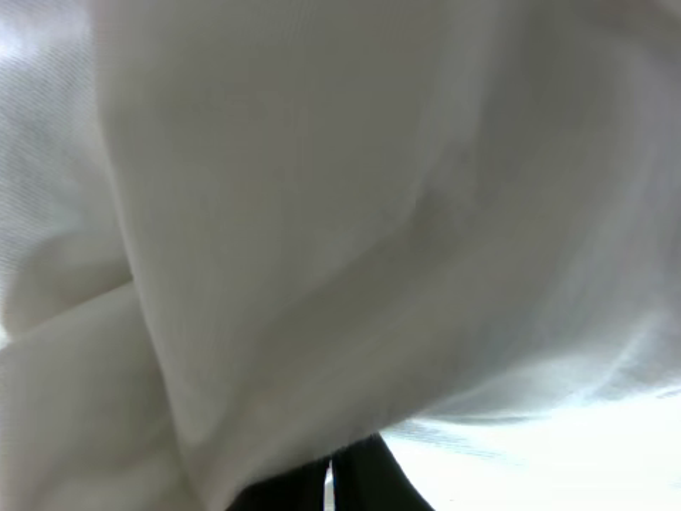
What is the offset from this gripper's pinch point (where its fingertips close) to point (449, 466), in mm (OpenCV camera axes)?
(31, 20, 24)

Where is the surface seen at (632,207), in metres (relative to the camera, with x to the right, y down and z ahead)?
(0.070, -0.011, 0.112)

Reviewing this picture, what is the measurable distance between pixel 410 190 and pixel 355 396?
0.144ft

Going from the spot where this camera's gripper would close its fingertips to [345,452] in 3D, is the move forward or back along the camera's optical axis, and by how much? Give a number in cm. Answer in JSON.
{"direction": "back", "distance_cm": 2.4}

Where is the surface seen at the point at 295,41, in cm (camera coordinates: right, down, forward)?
(-0.8, -4.0, 8.6)

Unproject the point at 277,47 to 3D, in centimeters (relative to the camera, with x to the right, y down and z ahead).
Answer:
(-1.2, -3.9, 8.6)

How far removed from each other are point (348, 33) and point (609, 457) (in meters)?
0.133

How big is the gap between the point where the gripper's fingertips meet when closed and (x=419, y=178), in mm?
54

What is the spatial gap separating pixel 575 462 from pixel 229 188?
0.119m

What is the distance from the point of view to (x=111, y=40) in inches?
3.19

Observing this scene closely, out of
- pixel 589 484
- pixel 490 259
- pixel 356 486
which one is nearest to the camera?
pixel 356 486

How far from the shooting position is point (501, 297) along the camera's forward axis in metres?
0.107

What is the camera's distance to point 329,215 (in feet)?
0.312

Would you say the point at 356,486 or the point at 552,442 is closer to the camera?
the point at 356,486

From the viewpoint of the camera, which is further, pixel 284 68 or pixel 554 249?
pixel 554 249

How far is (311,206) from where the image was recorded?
9.4cm

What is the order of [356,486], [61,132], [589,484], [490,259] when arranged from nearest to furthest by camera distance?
1. [356,486]
2. [61,132]
3. [490,259]
4. [589,484]

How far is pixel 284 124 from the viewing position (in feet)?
0.295

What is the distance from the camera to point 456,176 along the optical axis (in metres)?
0.101

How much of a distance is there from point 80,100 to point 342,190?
52 mm

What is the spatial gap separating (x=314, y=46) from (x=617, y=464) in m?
0.139

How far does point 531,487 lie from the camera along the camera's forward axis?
0.128 metres

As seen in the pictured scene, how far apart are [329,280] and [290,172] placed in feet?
0.077

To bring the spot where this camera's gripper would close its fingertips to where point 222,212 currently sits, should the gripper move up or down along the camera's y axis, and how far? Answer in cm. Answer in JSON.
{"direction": "up", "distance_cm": 4.2}

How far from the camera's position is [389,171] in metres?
0.096

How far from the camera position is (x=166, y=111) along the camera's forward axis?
86mm

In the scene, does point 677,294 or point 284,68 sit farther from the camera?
point 677,294
